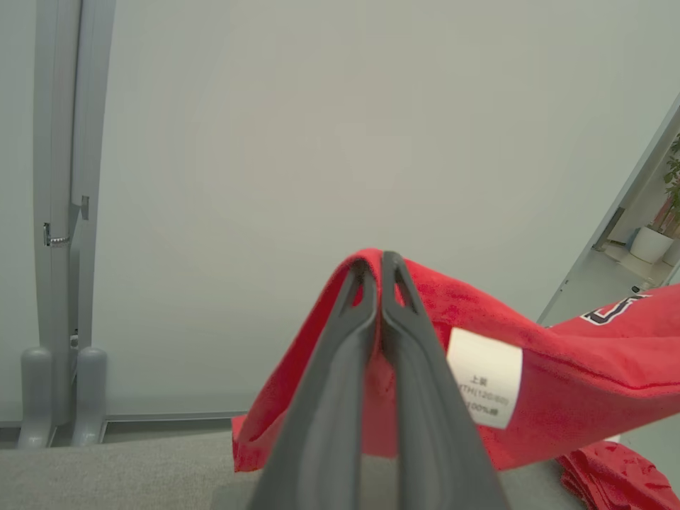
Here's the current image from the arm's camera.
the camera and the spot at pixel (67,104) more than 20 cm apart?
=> Yes.
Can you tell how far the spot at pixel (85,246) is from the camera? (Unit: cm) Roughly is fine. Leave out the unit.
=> 47
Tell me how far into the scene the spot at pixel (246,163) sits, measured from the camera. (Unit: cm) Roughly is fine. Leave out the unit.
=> 47
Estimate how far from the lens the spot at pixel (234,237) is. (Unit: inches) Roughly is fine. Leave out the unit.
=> 21
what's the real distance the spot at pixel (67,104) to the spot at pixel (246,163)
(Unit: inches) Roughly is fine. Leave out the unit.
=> 8
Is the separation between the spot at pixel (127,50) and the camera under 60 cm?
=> Yes.
